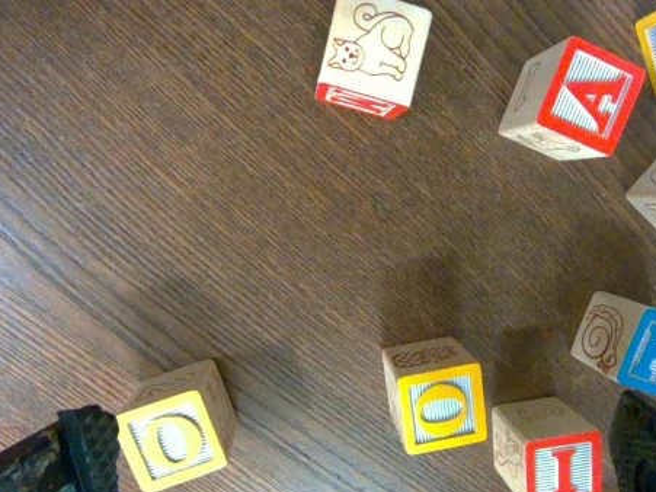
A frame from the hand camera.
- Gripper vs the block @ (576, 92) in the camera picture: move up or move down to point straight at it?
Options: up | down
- up
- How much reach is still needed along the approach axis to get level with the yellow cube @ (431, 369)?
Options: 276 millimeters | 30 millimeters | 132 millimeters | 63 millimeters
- 63 millimeters
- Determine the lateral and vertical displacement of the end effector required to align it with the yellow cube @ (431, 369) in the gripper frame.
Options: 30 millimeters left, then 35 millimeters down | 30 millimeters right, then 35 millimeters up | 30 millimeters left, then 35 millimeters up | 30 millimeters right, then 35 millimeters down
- 30 millimeters right, then 35 millimeters down
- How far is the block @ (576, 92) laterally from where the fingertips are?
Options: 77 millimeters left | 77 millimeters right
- 77 millimeters right
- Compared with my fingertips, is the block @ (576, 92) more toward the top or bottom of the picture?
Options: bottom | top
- top
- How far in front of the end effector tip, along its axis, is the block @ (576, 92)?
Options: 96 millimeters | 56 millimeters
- 96 millimeters
